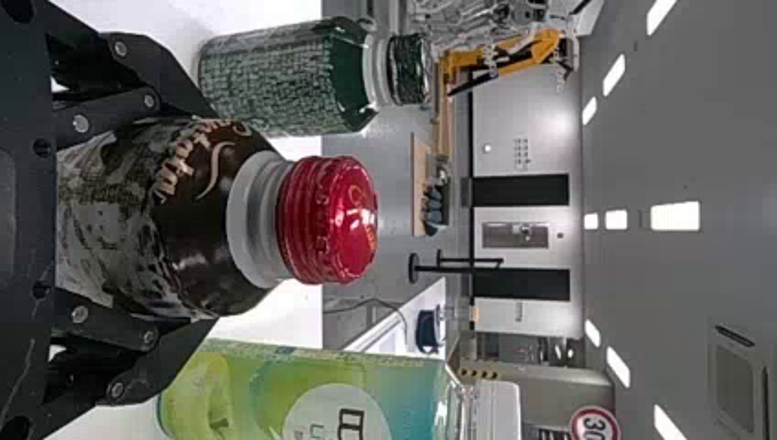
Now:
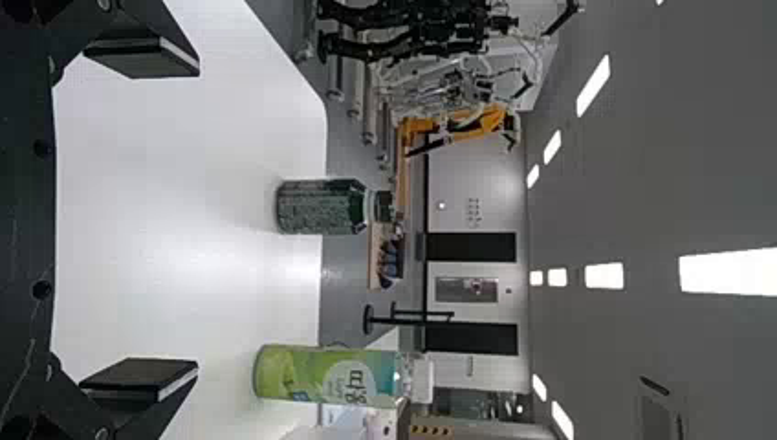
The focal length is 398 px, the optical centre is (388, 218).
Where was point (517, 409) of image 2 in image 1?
[568, 353]
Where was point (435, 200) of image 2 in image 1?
[480, 143]
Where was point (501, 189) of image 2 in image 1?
[552, 128]
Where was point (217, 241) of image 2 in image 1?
out of view
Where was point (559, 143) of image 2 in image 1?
[623, 69]
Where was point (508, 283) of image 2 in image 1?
[560, 227]
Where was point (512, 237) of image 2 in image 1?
[564, 178]
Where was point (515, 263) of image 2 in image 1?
[568, 206]
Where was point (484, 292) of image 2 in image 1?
[534, 237]
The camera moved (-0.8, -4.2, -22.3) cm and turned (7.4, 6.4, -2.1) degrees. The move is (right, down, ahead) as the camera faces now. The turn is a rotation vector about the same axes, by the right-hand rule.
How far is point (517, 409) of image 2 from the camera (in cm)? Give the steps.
Match in image 1: (568, 353)
Lens distortion: small
Without the rotation = (568, 353) rotated by (-7.4, -6.4, 2.1) degrees = (519, 412)
Shift in y = 412 − 409 = 3 px, too small to triangulate
Depth by eye ≈ 977.4 cm
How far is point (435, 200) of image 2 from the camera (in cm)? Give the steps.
Match in image 1: (480, 143)
Lens distortion: small
Without the rotation = (480, 143) rotated by (-7.4, -6.4, 2.1) degrees = (435, 199)
Shift in y = 199 − 200 = -1 px, too small to triangulate
Depth by eye ≈ 1057.7 cm
